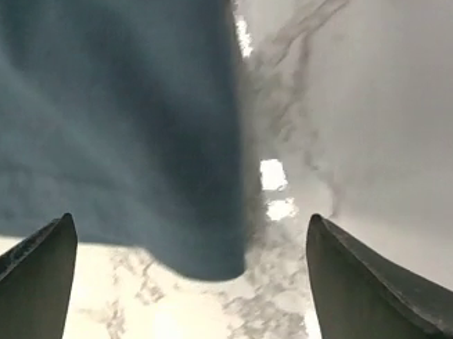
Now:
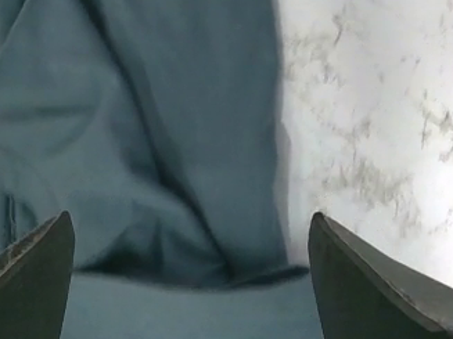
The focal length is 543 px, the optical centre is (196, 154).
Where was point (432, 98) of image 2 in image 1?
out of view
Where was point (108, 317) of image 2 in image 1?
out of view
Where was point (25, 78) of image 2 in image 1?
out of view
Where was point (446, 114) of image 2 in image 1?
out of view
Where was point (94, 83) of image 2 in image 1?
out of view
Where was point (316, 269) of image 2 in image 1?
on the gripper
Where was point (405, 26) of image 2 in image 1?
out of view
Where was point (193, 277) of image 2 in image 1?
out of view
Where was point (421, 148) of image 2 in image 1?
out of view
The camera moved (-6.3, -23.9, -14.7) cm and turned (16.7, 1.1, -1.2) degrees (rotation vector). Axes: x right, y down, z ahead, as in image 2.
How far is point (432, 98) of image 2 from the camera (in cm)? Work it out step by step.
Match in image 1: out of view, so can't triangulate
Estimated depth ~ 24.8 cm
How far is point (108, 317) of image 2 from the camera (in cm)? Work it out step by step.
Match in image 1: out of view, so can't triangulate
Estimated depth ~ 30.2 cm
